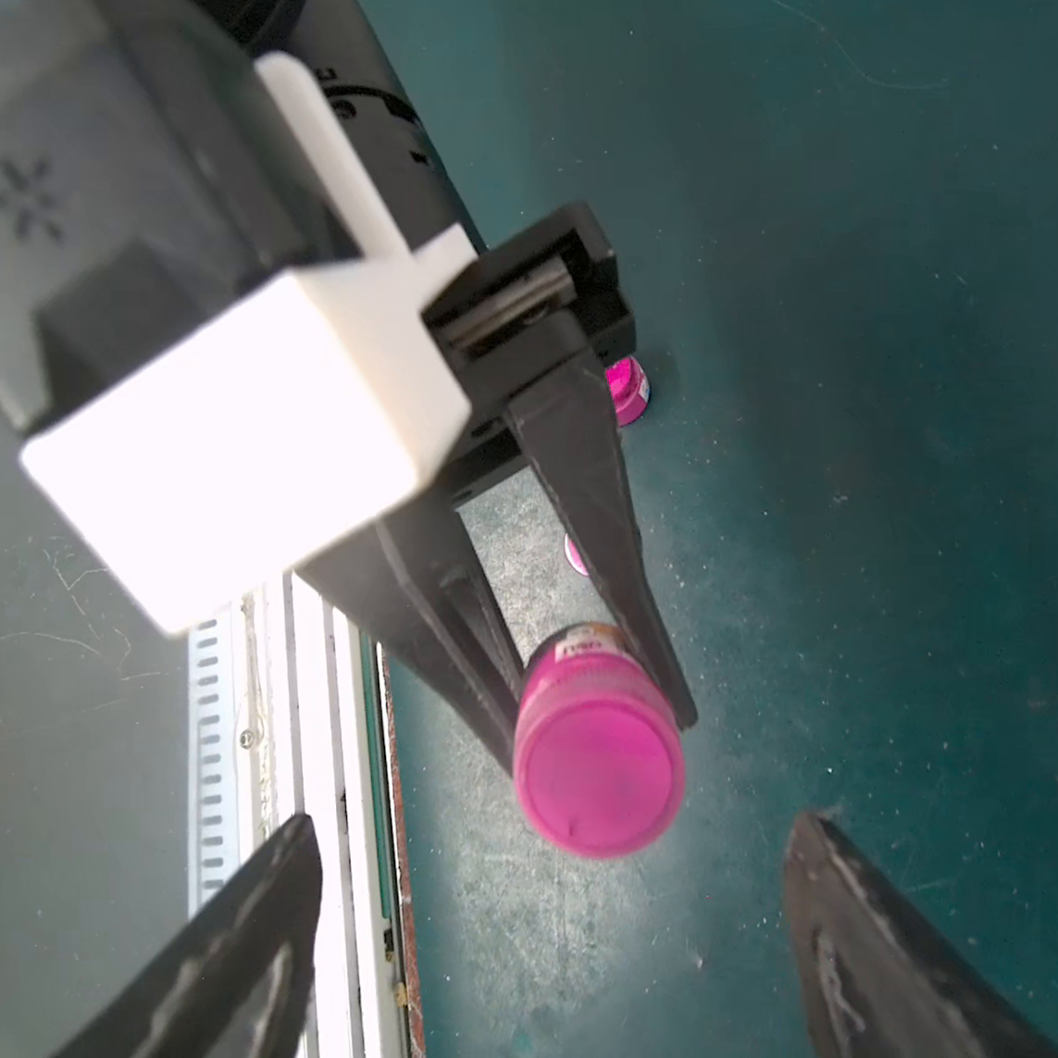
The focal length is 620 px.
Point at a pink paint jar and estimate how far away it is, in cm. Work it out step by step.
Location: (594, 753)
Edge pixels: (516, 740), (679, 740)
Size in pixels = 679 - 516 = 163 px
True size: about 2.9 cm
Distance = focal length * true size / size in pixels = 620 * 2.9 / 163 = 11.0 cm
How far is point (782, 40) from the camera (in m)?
0.342
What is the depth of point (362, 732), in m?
0.355
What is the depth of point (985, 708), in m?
0.253
